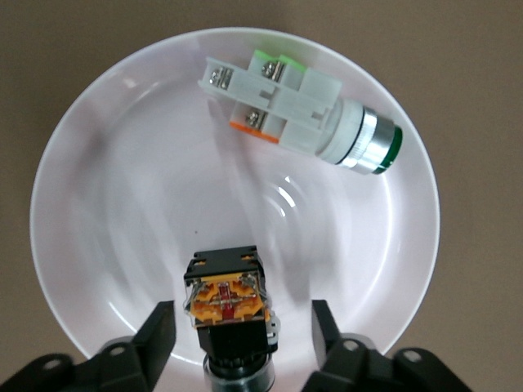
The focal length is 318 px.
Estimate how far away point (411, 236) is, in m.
0.16
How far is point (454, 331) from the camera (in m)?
0.18
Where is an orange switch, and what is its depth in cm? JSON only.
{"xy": [227, 305], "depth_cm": 13.5}
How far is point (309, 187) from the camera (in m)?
0.15
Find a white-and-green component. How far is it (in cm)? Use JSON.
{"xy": [299, 110], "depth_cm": 11.1}
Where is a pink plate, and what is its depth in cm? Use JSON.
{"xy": [99, 131], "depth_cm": 13.7}
